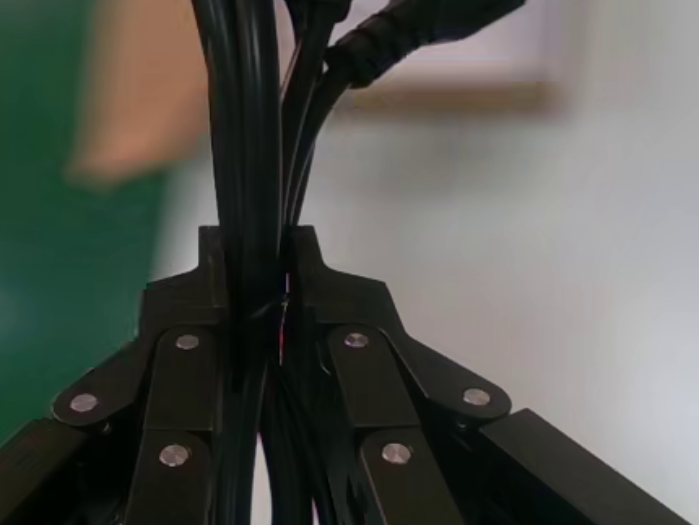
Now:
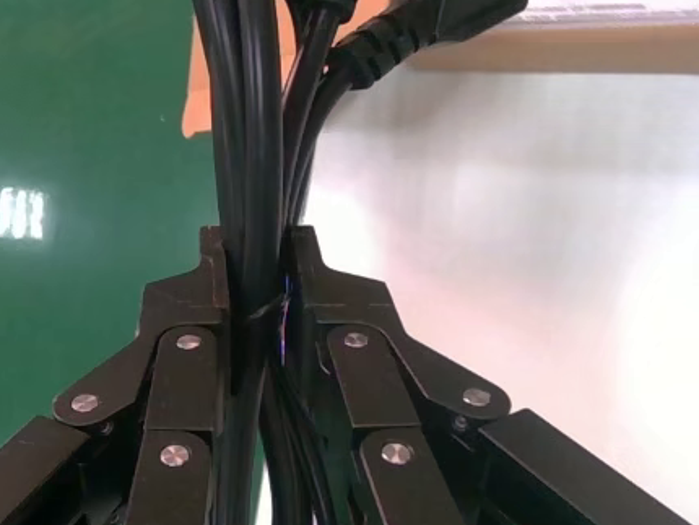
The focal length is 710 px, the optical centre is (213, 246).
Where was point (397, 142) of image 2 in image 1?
hidden
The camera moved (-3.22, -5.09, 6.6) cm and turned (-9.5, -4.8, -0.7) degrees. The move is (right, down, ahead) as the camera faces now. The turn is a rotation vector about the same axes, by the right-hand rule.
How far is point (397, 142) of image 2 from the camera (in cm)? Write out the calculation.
In image 1: hidden, so can't triangulate
Depth ≈ 35.5 cm
